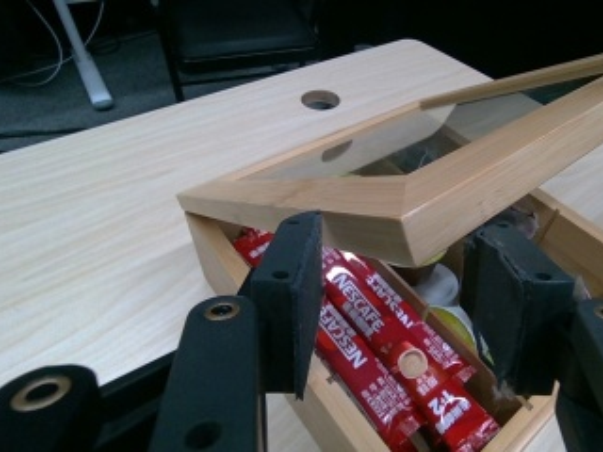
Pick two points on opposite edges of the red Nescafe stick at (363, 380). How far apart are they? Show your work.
True span ~ 2.2 cm
Edges: (349, 391), (383, 365)
Span in pixels = sqrt((383 - 349)**2 + (391 - 365)**2) = 43 px
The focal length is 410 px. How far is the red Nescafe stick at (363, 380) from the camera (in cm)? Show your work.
Depth = focal length * true span / span in pixels = 410 * 2.2 / 43 = 21.0 cm
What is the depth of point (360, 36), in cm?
180.4
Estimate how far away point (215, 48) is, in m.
1.076
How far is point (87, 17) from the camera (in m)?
1.822
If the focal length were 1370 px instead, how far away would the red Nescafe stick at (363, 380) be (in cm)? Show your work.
Depth = focal length * true span / span in pixels = 1370 * 2.2 / 43 = 70.1 cm
